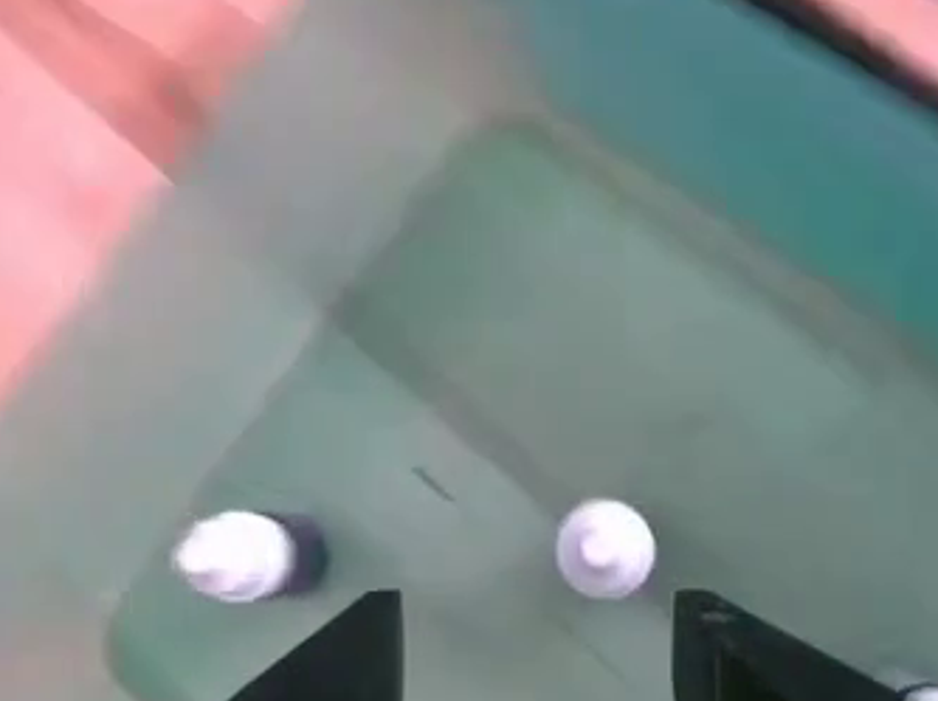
Operator: Approaching the bottle located at (249, 556) to sweep it over to the white cap located at (604, 539): come at it from the left or right, in camera terms?
Robot: left
Operator: From this camera angle, which side of the white cap located at (604, 539) should you avoid searching to find the bottle located at (249, 556): left or right?
Robot: right
